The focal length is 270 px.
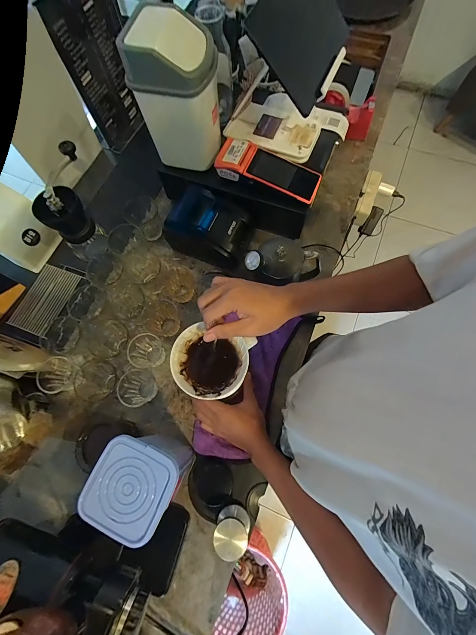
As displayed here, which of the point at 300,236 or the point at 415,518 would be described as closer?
the point at 415,518

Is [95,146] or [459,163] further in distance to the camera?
[459,163]

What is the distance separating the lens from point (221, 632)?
95.7cm

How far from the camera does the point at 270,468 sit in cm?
44.5

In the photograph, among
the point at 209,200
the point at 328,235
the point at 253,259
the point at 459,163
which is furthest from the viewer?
the point at 459,163

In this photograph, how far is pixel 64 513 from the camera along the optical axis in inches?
19.61

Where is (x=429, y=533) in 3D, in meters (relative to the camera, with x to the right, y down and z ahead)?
(0.120, 0.136, 0.170)

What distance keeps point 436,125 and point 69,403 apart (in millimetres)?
2716

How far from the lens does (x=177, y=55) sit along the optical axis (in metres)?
0.473

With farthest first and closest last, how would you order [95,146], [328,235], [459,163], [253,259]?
[459,163], [95,146], [328,235], [253,259]

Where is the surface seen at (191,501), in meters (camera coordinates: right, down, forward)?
(-0.086, 0.339, 0.500)

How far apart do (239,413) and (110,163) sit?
2.667 ft

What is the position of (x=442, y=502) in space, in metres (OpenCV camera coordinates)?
(0.126, 0.114, 0.167)

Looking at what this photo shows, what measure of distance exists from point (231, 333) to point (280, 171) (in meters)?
0.430

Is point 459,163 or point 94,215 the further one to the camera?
point 459,163

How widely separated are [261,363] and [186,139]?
485 mm

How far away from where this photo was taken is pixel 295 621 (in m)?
1.122

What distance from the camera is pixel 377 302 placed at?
390mm

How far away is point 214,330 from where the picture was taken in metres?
0.365

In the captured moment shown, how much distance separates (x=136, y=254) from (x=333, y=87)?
626 mm

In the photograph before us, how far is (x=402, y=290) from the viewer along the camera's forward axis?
37.3 centimetres

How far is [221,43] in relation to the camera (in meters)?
0.524

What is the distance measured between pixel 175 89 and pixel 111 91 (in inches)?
15.36
